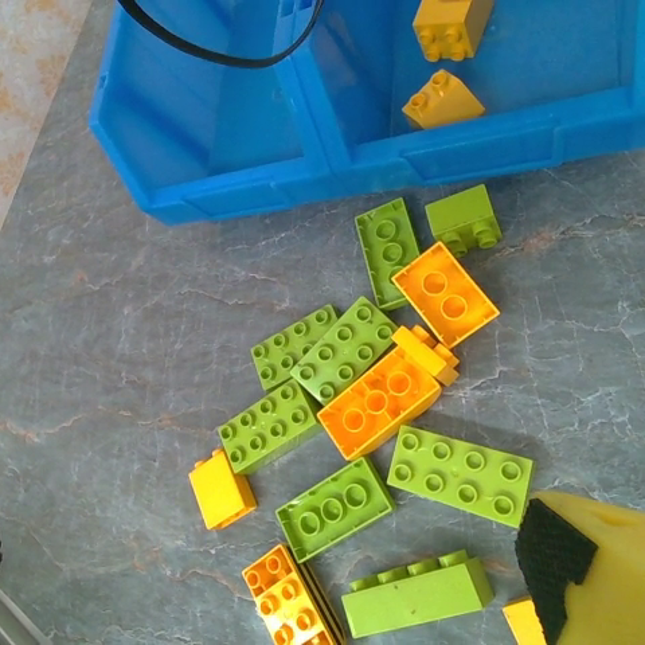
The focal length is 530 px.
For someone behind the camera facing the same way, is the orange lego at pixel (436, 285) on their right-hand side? yes
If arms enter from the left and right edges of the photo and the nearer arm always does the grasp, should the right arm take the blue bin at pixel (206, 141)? no
